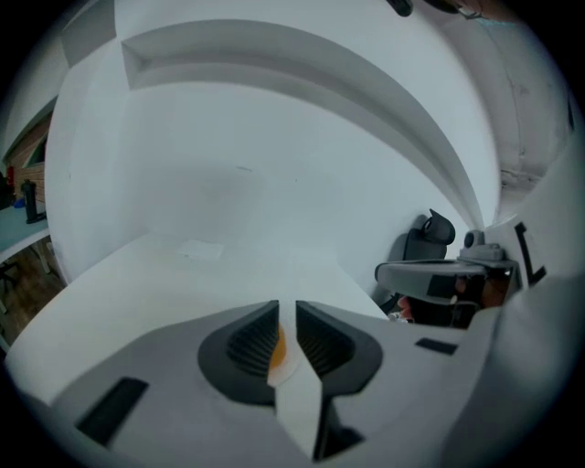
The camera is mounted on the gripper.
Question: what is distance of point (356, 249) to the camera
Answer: 23.9 inches

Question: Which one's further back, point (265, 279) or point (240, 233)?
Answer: point (240, 233)

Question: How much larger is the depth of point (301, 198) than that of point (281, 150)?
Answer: 2.7 inches

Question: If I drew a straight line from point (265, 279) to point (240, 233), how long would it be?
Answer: 7.6 inches

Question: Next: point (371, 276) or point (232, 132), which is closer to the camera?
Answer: point (232, 132)

